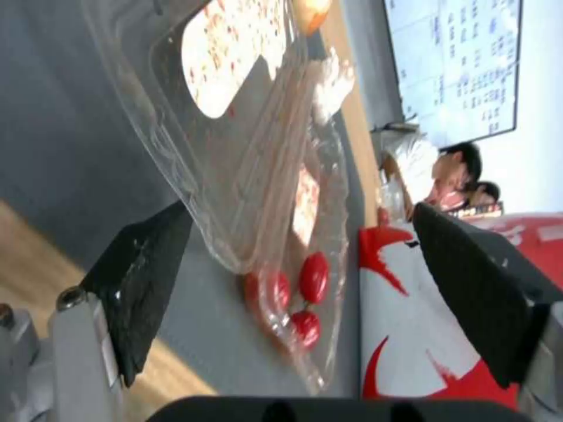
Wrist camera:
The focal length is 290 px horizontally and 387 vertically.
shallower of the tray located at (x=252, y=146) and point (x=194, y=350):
point (x=194, y=350)
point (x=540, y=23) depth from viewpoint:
2215 mm
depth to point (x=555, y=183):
2713 mm
